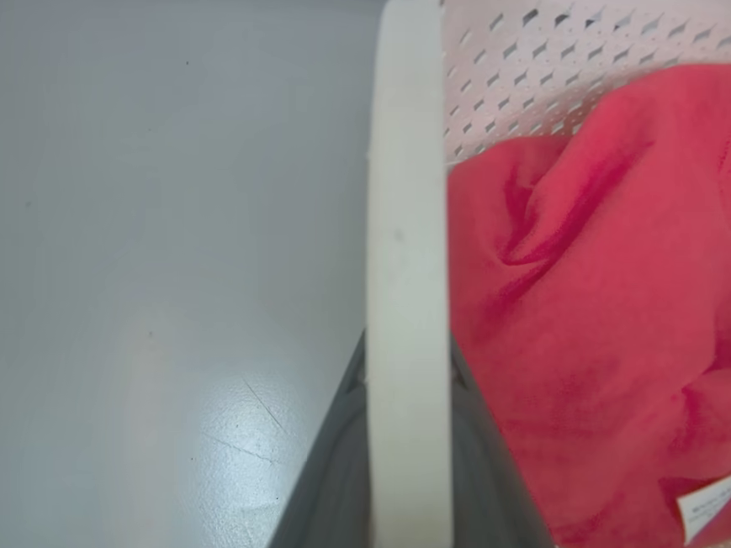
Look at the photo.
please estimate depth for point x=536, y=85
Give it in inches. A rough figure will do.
6 in.
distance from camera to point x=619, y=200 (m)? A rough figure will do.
0.13 m.
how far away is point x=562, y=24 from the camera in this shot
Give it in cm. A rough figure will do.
13 cm.
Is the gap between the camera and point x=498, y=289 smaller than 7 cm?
No.
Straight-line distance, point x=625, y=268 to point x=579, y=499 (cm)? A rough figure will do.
8 cm.
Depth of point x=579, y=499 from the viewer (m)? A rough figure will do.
0.14 m.
